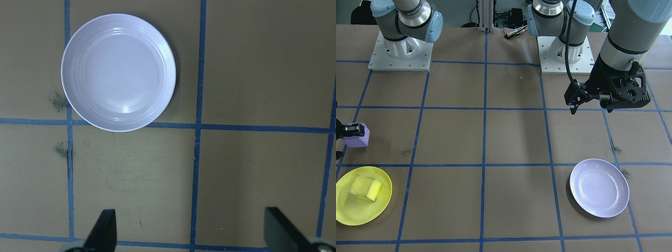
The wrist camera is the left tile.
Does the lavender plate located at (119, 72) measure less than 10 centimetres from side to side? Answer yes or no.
no

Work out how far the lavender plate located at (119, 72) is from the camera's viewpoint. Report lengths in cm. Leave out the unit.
43.5

